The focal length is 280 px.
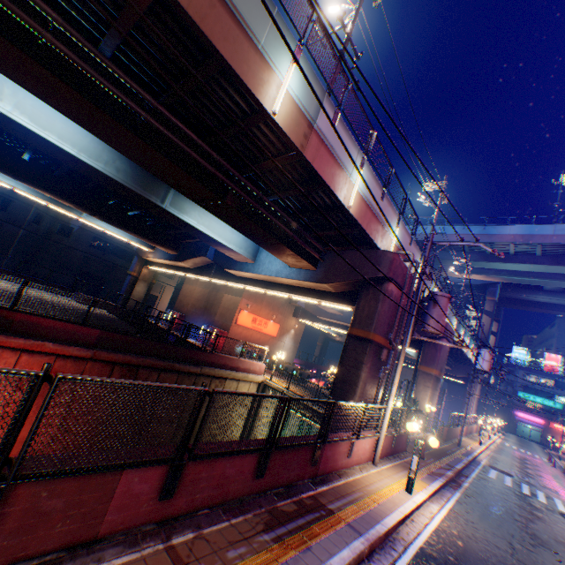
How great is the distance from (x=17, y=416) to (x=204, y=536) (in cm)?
357

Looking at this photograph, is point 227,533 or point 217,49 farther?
point 217,49

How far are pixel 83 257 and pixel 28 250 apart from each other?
583cm

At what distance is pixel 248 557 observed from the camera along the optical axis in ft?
14.9

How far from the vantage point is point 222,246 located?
18.9 metres

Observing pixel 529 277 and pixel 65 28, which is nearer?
pixel 65 28

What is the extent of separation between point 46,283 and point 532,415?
94.4 m

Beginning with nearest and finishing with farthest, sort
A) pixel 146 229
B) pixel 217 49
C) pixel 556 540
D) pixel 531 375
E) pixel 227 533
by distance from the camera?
pixel 227 533
pixel 217 49
pixel 556 540
pixel 146 229
pixel 531 375

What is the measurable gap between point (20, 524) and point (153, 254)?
100ft

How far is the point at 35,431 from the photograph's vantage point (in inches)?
124

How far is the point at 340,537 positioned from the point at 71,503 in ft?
16.8

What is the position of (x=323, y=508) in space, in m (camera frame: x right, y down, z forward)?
(0.98, 5.38, 6.74)

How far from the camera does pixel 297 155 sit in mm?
9539

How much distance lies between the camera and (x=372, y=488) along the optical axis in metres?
8.77

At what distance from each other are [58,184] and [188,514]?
23937 mm

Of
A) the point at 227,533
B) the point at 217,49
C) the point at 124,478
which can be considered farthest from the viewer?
the point at 217,49

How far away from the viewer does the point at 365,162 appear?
12320 mm

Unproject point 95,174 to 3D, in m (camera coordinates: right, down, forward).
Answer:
(-8.86, -5.13, 13.40)

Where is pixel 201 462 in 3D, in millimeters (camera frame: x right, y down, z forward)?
(-1459, 3244, 5102)

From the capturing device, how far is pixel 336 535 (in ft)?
19.3

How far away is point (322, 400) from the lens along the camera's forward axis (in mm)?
7523

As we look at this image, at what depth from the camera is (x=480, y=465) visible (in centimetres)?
1866
